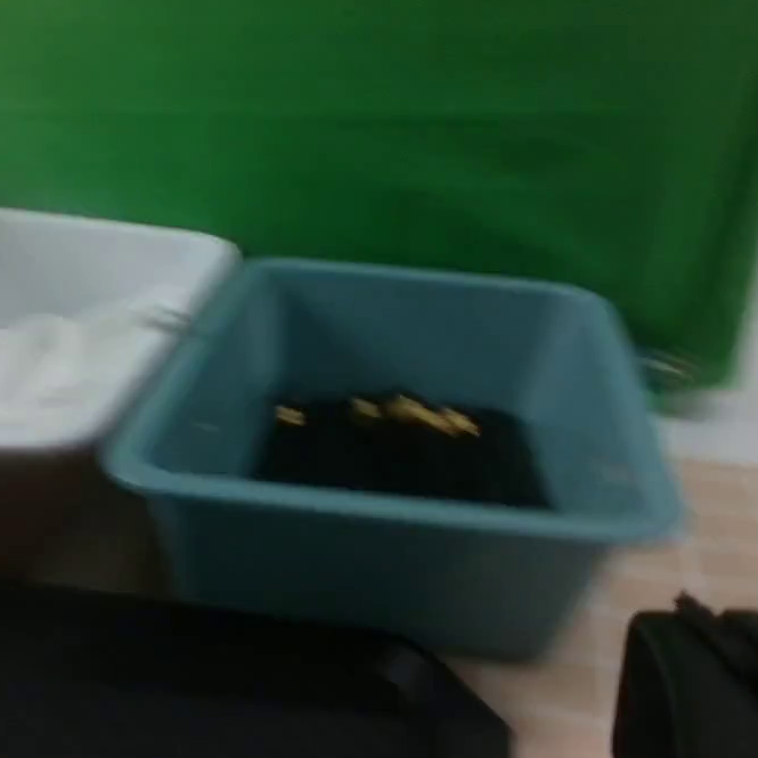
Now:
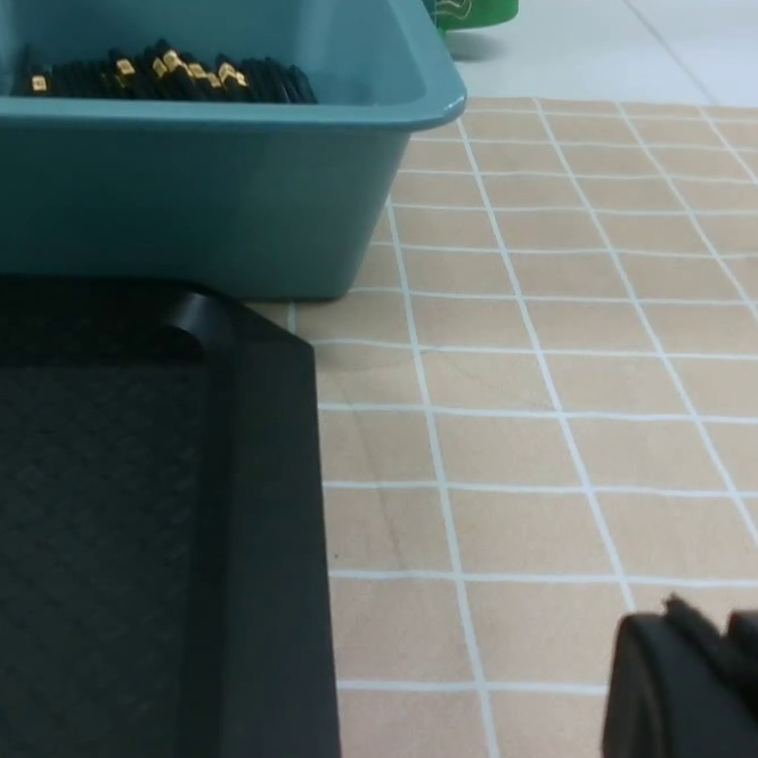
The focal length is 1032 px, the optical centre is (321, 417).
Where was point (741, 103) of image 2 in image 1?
out of view
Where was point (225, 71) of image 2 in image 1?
[458, 422]
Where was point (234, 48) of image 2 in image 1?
[466, 396]
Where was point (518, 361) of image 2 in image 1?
out of view
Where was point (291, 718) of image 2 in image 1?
out of view
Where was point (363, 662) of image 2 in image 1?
out of view
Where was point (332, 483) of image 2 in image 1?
out of view
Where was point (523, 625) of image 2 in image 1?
out of view
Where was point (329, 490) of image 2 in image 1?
out of view
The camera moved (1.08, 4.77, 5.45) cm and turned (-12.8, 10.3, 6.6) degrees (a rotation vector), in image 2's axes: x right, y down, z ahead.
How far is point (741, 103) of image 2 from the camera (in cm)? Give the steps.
Same point in image 1: out of view, so can't triangulate
Depth by eye ≈ 65.0 cm
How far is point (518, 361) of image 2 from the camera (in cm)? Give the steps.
Same point in image 1: out of view, so can't triangulate
Depth by eye ≈ 40.9 cm
